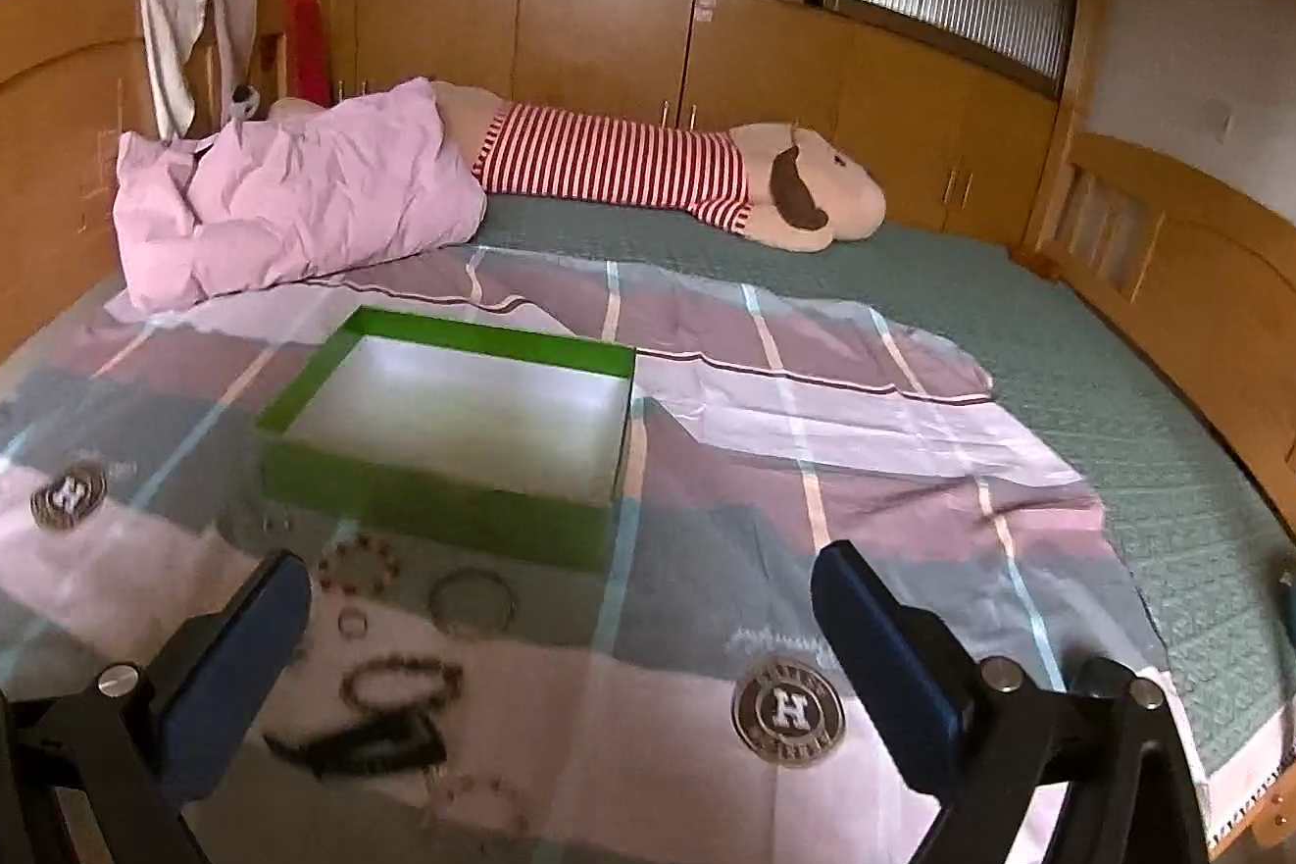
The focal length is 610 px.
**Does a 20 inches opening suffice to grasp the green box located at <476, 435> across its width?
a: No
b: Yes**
b

